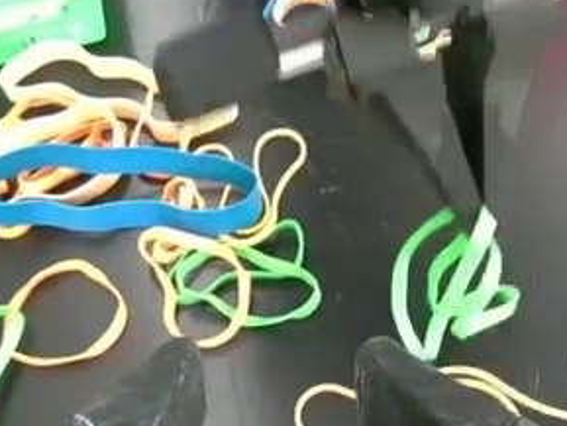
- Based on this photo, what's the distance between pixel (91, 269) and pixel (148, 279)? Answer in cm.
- Close to 3.0 centimetres.
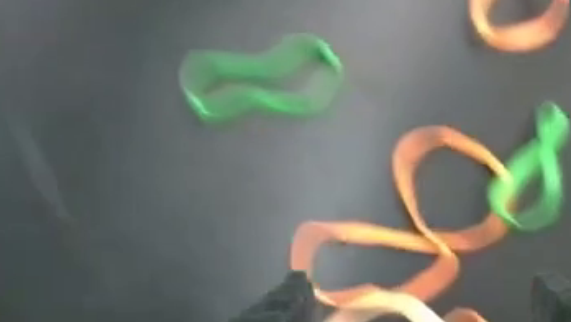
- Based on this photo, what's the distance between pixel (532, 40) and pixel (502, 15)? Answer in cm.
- Close to 2.2 centimetres.
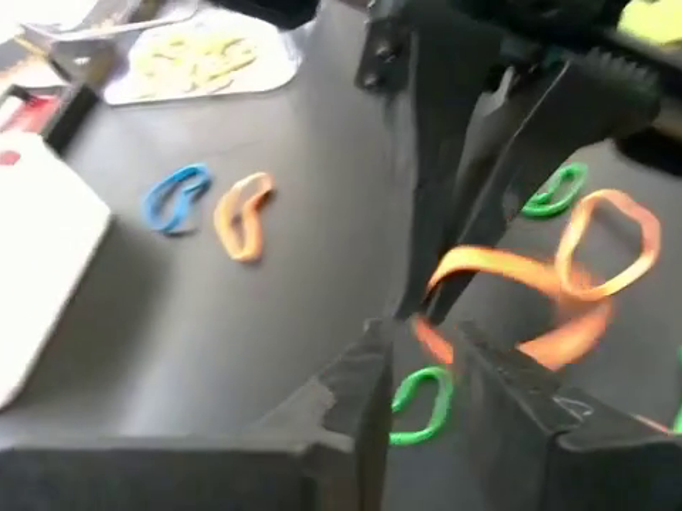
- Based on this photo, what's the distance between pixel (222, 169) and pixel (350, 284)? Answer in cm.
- Close to 17.0 centimetres.
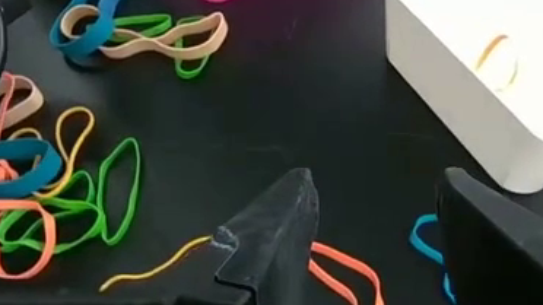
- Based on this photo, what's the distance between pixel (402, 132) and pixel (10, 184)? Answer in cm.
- Close to 28.2 centimetres.
